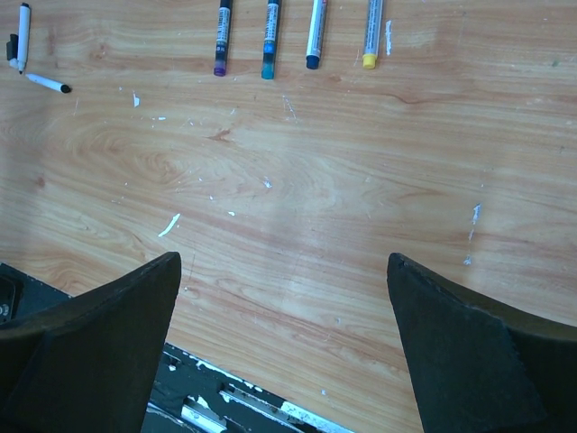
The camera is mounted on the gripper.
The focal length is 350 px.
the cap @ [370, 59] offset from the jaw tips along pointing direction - 17.0 centimeters
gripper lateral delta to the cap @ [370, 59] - right by 6.8 centimeters
